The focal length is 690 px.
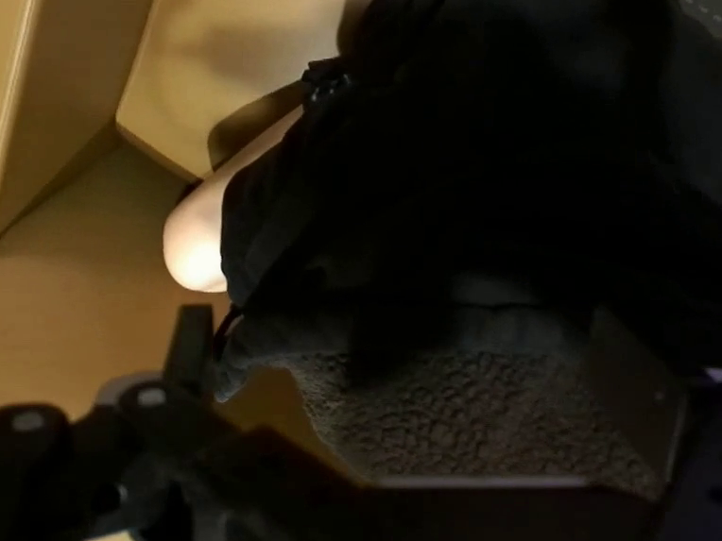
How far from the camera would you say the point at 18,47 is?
676 mm

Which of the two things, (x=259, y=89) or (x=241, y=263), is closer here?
(x=241, y=263)

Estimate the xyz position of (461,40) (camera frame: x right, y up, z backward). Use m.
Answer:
(0.071, 0.166, -0.511)

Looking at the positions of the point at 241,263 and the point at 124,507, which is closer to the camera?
the point at 124,507

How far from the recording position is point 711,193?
0.42 m

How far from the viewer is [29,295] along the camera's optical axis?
0.82 metres

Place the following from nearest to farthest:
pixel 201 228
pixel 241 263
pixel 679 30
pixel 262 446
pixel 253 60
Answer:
pixel 262 446, pixel 241 263, pixel 679 30, pixel 201 228, pixel 253 60

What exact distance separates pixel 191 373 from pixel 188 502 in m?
0.03

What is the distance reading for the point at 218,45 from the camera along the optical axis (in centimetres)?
89.0

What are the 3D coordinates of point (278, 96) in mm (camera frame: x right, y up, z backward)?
(-110, 229, -903)

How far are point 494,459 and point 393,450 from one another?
4.9 centimetres

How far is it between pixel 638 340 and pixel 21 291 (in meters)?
0.83

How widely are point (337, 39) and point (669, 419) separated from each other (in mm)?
776

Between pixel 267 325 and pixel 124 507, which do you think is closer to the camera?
pixel 124 507

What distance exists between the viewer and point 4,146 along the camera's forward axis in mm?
746

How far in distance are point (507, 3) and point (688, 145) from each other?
0.18 meters

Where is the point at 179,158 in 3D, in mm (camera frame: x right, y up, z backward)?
(-268, 165, -993)

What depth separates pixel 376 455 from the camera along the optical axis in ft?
1.18

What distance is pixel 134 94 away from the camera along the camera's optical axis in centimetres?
96.4

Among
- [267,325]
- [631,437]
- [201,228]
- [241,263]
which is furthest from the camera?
[201,228]

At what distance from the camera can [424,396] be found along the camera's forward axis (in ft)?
1.15

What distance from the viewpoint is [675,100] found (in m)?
0.50

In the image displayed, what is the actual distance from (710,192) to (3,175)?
2.347 ft
